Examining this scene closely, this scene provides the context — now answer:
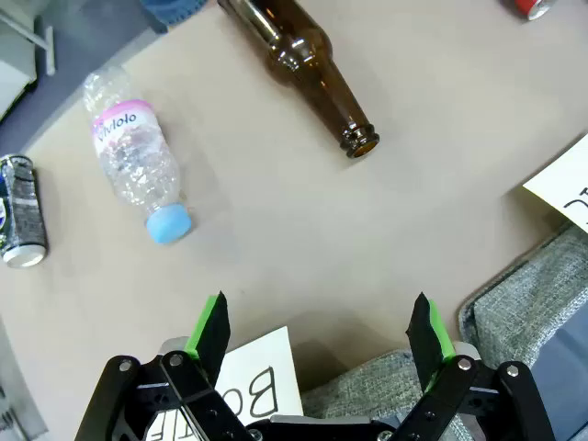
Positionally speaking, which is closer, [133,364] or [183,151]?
[133,364]

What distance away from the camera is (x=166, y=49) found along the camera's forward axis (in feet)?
0.97

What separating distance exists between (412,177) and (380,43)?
5.64 inches

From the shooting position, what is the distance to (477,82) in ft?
0.90

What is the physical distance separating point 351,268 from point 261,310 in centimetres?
7.5

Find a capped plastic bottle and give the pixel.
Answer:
[139, 156]

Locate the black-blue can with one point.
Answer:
(20, 209)

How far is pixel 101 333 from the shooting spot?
24.5 centimetres

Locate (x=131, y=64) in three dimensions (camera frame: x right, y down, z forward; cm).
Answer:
(-16.2, -17.1, 29.5)

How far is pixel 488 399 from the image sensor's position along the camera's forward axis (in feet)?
0.27

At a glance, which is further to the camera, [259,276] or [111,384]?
[259,276]

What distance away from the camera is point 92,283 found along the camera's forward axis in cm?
25.3

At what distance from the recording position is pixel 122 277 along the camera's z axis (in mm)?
253

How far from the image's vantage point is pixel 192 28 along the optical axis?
0.983 ft

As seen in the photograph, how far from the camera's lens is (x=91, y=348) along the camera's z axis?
9.55 inches

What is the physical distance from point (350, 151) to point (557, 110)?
0.868 feet

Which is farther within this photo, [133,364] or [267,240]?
[267,240]

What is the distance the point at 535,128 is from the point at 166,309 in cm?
38.7

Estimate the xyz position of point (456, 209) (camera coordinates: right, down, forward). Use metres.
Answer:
(0.140, -0.015, 0.250)
